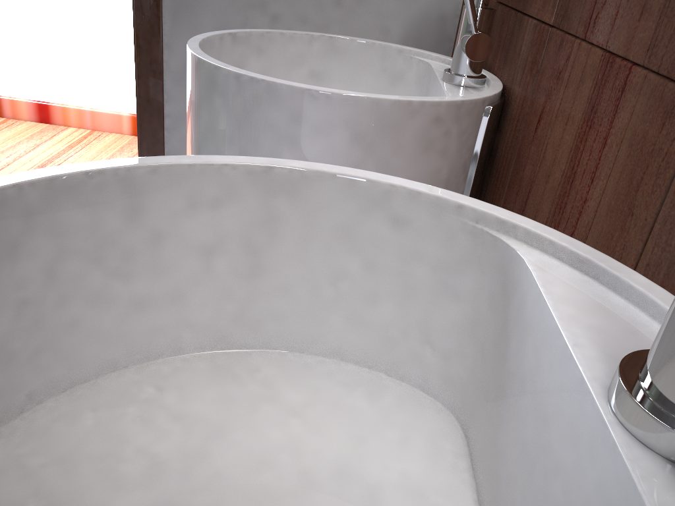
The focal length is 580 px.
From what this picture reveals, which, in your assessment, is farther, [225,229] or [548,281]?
[225,229]

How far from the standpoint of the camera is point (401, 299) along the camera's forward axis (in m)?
0.42

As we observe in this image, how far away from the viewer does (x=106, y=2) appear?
2699 mm

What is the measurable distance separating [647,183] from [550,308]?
0.14 m

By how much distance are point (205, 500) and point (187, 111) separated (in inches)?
21.0

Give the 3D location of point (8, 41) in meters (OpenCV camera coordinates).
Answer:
(-1.58, -1.01, 2.80)

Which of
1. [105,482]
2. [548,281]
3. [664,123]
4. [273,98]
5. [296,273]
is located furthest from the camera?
[273,98]

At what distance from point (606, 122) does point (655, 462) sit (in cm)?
31

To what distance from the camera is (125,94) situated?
2.89 meters

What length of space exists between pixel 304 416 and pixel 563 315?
196 millimetres

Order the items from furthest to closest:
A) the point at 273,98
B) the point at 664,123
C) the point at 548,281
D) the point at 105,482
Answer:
the point at 273,98, the point at 664,123, the point at 105,482, the point at 548,281

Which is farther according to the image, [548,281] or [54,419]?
[54,419]

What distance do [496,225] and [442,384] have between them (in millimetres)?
131

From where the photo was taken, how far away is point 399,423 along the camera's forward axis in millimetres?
409

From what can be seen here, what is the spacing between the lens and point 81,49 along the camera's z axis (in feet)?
9.19

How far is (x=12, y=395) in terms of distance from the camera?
1.19 feet

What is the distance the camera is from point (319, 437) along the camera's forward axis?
1.28 feet

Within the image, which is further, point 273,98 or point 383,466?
point 273,98

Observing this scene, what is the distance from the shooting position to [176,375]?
1.39 ft

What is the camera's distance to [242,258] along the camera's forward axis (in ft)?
1.38

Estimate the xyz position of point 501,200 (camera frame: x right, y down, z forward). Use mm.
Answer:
(196, -63, 698)

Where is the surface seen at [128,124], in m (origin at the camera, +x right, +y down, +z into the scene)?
(-1.05, -0.65, 2.94)

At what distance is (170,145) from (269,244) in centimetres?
101
